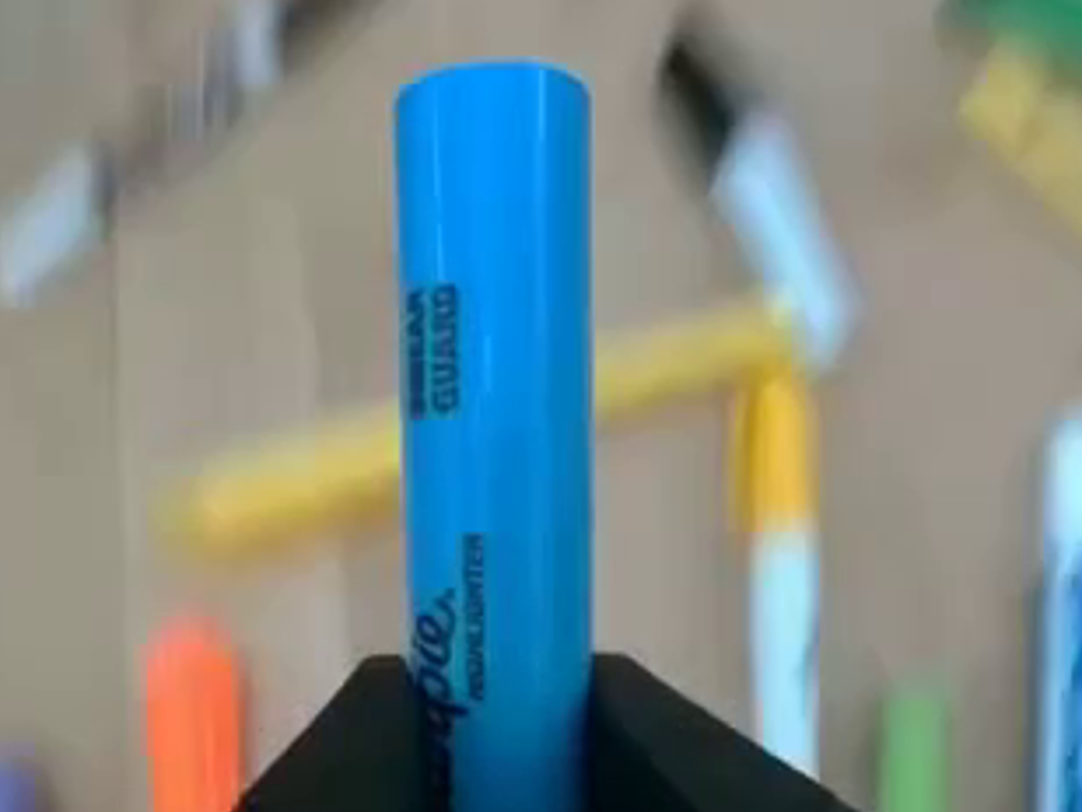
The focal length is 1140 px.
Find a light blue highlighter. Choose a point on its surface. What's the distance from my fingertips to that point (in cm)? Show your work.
Where the fingertips would meet: pixel (485, 699), depth ≈ 11.0 cm
Light blue highlighter: pixel (495, 456), depth ≈ 9.2 cm
Ahead = object depth - fingertip depth = 9.2 - 11.0 = -1.8 cm
Right of the fingertips ≈ -0.1 cm
Down from the fingertips ≈ -2.3 cm
Total distance = √(ahead² + right² + down²) = √((-1.8)² + (-0.1)² + (-2.3)²) = 2.9 cm
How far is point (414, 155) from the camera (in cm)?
9.4
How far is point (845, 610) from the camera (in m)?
0.211
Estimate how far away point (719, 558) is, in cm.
21.9
